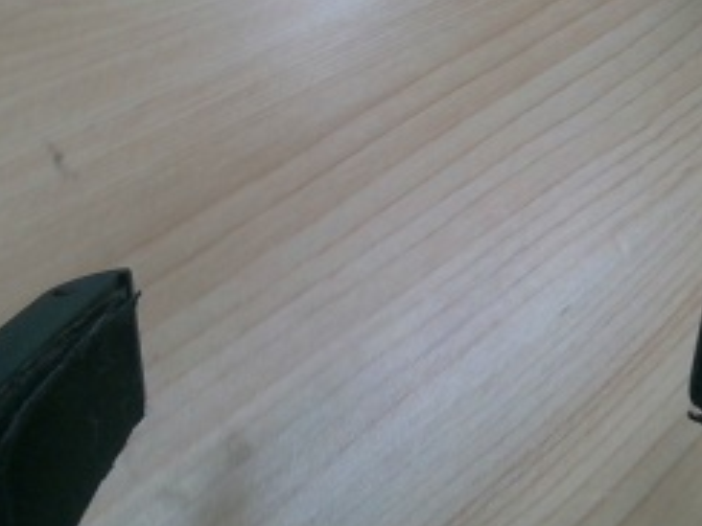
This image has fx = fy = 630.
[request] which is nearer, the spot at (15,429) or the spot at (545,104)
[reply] the spot at (15,429)
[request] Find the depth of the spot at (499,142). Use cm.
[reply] 18.5 cm
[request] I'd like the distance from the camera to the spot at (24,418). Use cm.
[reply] 6.5 cm
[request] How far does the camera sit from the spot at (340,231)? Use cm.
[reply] 16.8 cm
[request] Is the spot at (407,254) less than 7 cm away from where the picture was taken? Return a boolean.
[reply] false
